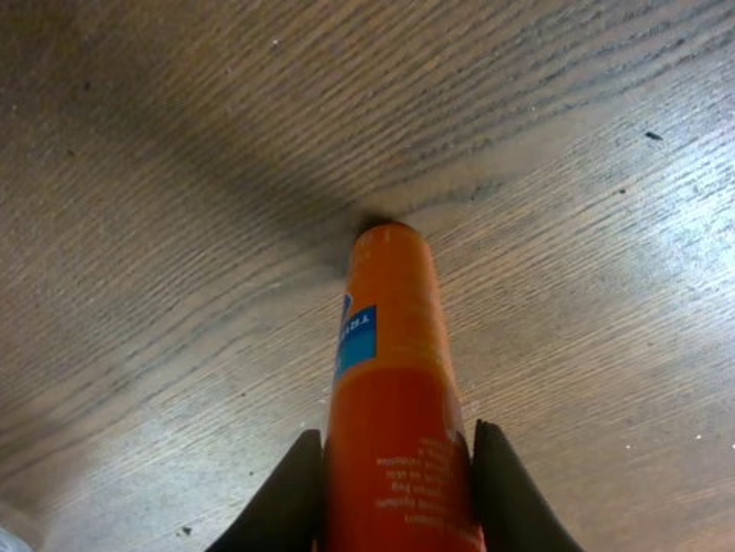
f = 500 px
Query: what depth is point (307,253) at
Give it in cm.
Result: Estimated at 16.9 centimetres.
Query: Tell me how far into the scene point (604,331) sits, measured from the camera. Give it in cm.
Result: Approximately 18.0 centimetres.
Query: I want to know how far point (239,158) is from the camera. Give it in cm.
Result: Close to 15.3 centimetres.
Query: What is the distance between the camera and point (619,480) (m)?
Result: The camera is 0.224 metres from point (619,480).
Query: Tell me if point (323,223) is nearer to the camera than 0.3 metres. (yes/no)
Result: Yes.
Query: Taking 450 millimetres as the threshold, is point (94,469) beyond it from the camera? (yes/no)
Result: No.
